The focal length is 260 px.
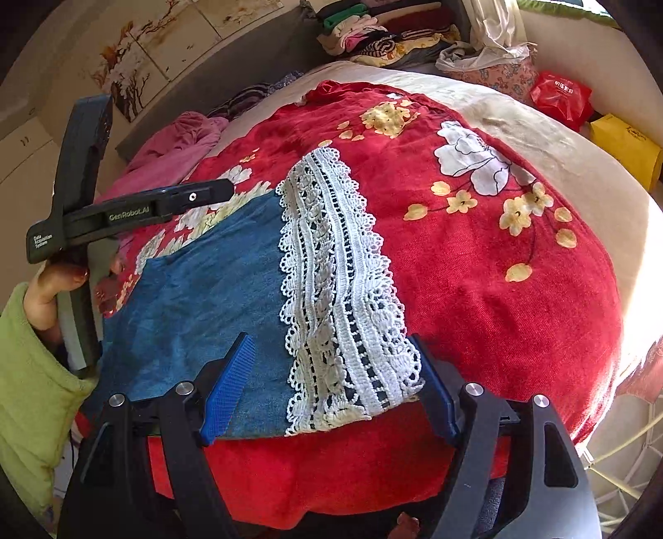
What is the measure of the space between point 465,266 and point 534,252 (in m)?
0.043

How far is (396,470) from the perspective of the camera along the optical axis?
0.261 feet

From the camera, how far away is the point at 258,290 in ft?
0.558

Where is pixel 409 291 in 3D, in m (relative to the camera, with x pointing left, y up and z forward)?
(-0.042, -0.010, 0.127)

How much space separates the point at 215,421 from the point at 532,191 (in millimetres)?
203

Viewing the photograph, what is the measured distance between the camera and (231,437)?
0.122 metres

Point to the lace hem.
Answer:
(340, 290)

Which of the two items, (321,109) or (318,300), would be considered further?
(321,109)

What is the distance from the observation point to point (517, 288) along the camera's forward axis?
96 millimetres

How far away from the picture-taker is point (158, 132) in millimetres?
1032

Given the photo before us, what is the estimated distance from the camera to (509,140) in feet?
0.560

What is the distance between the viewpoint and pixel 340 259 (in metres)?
0.129

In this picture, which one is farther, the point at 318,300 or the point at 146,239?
the point at 146,239

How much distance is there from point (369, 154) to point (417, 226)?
11.9 cm

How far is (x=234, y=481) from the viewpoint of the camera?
0.114 metres

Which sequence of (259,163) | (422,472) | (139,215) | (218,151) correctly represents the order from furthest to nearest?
(218,151) > (259,163) > (139,215) > (422,472)

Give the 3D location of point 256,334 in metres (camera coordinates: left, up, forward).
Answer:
(0.046, -0.039, 0.152)

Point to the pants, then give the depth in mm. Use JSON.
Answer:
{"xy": [199, 299], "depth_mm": 207}

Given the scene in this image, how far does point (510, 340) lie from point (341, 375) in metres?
0.072
